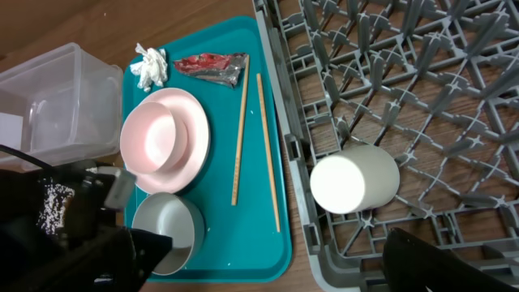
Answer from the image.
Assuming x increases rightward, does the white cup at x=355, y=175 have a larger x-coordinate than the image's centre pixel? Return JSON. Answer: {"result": "yes"}
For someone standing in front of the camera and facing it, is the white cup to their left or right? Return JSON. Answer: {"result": "left"}
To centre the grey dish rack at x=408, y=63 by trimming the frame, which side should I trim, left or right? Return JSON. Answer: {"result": "left"}
